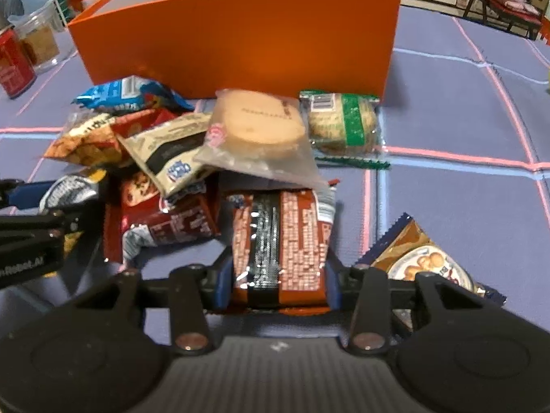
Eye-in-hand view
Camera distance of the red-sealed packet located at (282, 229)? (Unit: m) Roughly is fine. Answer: 0.13
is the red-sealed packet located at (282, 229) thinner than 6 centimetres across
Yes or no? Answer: yes
